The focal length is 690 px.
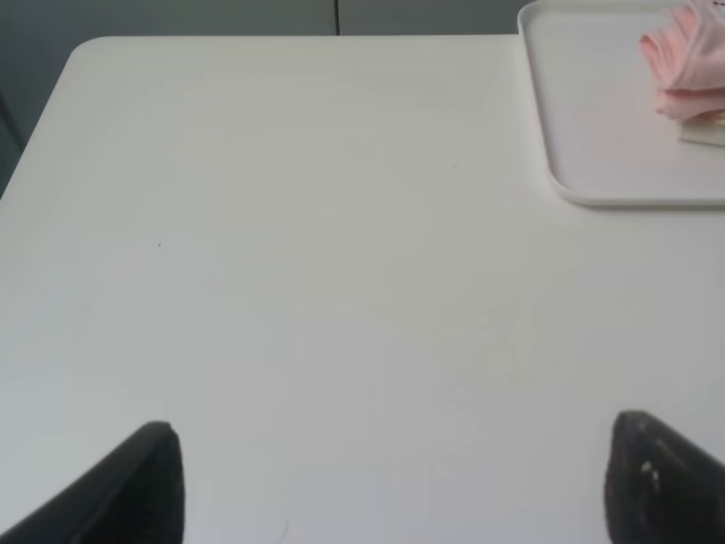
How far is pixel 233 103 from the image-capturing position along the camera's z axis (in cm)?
55.9

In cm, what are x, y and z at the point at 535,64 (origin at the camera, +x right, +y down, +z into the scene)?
(14.8, -17.5, 59.2)

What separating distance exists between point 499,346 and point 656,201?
0.172 meters

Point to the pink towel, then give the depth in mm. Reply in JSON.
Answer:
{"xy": [685, 68], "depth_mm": 493}

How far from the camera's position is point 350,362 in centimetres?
40.5

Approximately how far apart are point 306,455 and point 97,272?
18.8 cm

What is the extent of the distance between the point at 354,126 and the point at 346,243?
122 millimetres

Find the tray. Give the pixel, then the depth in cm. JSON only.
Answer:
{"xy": [600, 126], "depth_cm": 54.1}

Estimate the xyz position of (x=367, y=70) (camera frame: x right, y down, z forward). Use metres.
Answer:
(0.005, -0.169, 0.588)

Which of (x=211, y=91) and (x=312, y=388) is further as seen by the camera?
(x=211, y=91)

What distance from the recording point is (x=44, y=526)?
0.252ft

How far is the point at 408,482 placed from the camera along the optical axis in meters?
0.359

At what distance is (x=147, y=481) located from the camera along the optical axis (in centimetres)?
9.3

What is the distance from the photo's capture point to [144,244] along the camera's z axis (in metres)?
0.463

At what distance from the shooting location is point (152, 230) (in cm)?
47.0

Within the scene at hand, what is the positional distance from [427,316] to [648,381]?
130mm

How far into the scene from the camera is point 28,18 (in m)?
0.691

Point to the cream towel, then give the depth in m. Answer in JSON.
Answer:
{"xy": [705, 133], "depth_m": 0.528}

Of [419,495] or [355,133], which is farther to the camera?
[355,133]
